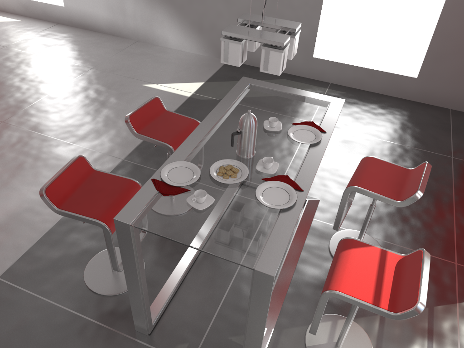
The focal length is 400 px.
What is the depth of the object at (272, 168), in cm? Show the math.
Edges: (256, 164), (278, 168)
Real span ≈ 12.2 cm
Span in pixels = √((278 − 256)² + (168 − 164)²) = 22 px
Depth = focal length × real span ÷ span in pixels = 400 × 12.2 ÷ 22 = 221.8 cm
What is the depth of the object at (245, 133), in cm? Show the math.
Edges: (249, 109), (244, 158)
Real span ≈ 27.5 cm
Span in pixels = √((249 − 244)² + (158 − 109)²) = 49 px
Depth = focal length × real span ÷ span in pixels = 400 × 27.5 ÷ 49 = 224.5 cm
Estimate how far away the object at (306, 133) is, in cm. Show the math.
Edges: (287, 131), (321, 137)
Real span ≈ 21.8 cm
Span in pixels = √((321 − 287)² + (137 − 131)²) = 35 px
Depth = focal length × real span ÷ span in pixels = 400 × 21.8 ÷ 35 = 249.1 cm
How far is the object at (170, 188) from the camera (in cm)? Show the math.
Edges: (151, 179), (188, 191)
Real span ≈ 20.0 cm
Span in pixels = √((188 − 151)² + (191 − 179)²) = 39 px
Depth = focal length × real span ÷ span in pixels = 400 × 20.0 ÷ 39 = 205.1 cm
